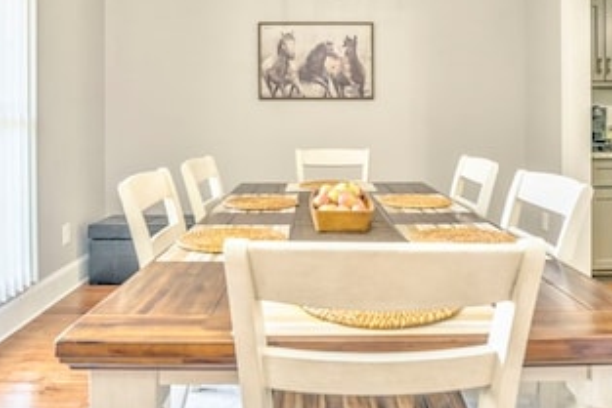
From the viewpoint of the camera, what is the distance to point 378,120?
4239 mm

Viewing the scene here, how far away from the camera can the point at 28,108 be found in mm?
3062

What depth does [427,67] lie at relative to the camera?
4180 millimetres

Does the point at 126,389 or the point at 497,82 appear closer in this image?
the point at 126,389

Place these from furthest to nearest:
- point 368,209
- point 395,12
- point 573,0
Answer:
point 395,12, point 573,0, point 368,209

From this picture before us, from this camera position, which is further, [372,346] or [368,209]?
[368,209]

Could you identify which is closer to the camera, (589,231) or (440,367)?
(440,367)

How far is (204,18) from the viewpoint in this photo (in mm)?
4147

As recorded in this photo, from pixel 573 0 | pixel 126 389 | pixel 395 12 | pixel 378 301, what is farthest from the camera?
pixel 395 12

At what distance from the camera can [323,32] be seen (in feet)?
13.5

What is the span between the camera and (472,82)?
4.20 metres

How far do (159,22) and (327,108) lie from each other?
4.47ft

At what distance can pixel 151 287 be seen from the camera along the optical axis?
125 cm

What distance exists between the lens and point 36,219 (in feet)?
10.5

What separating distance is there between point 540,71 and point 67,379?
3.34 meters

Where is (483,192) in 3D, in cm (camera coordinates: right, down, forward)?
(73, -6, 239)

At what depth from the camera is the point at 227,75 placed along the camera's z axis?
4213mm

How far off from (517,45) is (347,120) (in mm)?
1359

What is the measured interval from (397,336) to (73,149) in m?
3.22

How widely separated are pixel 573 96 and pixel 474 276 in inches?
127

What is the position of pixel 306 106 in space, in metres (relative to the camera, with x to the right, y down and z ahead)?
(0.01, -0.72, 4.22)

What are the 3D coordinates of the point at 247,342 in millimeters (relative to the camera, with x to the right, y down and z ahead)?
(-77, 182, 836)

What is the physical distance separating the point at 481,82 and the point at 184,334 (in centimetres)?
370
